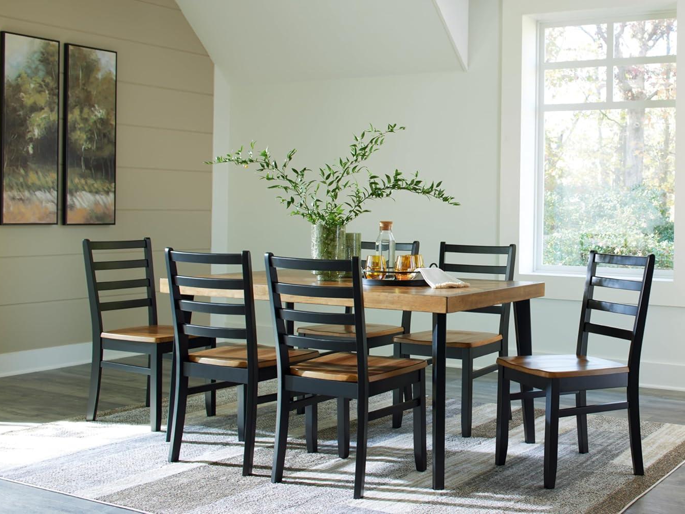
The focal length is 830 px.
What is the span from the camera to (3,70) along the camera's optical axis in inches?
200

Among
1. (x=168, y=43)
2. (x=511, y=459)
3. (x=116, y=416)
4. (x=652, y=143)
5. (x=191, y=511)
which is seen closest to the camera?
(x=191, y=511)

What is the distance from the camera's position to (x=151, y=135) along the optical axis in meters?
6.09

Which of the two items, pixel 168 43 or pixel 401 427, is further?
pixel 168 43

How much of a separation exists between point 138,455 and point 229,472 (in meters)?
0.47

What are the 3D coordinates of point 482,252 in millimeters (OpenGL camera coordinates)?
(725, 25, -4277)

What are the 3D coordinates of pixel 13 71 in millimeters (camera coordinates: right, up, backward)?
(-2039, 1147, -5140)

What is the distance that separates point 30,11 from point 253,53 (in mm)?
1648

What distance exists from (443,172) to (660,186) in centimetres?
141

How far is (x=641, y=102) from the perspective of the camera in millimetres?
5213

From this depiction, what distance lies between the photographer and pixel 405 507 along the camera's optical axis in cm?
285

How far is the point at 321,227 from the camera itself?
3.65 meters

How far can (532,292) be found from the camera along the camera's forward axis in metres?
3.59

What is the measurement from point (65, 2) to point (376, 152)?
7.66ft

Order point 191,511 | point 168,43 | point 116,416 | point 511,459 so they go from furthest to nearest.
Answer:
1. point 168,43
2. point 116,416
3. point 511,459
4. point 191,511

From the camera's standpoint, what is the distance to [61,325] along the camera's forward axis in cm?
558

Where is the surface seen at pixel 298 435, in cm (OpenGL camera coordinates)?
(-20, -82, -382)

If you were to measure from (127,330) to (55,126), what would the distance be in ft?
6.35

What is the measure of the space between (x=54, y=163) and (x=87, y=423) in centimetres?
208

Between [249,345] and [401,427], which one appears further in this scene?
[401,427]

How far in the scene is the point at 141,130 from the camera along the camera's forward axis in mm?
6012

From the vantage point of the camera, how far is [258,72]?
643cm

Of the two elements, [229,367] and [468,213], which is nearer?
[229,367]
